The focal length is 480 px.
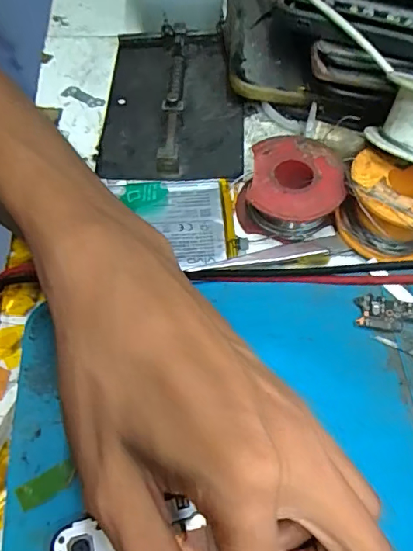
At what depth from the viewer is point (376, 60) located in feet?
0.82

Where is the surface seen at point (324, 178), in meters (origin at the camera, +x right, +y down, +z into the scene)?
(0.055, -0.044, 0.227)

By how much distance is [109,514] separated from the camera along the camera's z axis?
0.13m

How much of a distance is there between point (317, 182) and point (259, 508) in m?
0.15

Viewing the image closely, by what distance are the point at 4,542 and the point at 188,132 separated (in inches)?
8.71

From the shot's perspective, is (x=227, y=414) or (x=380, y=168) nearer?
(x=227, y=414)

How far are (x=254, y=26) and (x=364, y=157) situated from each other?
0.389 feet

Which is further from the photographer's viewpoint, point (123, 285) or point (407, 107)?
point (407, 107)

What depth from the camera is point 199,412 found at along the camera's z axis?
0.12 m

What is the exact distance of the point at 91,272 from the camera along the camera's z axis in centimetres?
15.3

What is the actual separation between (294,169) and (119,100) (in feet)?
0.40

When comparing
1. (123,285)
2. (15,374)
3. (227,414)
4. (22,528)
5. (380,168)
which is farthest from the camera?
(380,168)

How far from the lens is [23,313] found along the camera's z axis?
0.22m

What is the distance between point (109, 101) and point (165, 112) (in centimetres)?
3.9

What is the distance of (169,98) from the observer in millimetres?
274

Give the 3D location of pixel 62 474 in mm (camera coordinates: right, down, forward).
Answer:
(-55, 77, 180)

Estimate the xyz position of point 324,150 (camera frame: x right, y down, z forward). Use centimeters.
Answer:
(5.8, -6.1, 24.1)

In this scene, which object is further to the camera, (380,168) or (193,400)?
(380,168)

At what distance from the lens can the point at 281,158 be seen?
0.24 m

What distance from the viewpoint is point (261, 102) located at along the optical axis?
0.29 metres

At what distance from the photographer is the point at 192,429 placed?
4.82 inches

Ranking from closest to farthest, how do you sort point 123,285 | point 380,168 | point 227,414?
1. point 227,414
2. point 123,285
3. point 380,168

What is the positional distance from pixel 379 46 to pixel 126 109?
0.14 metres
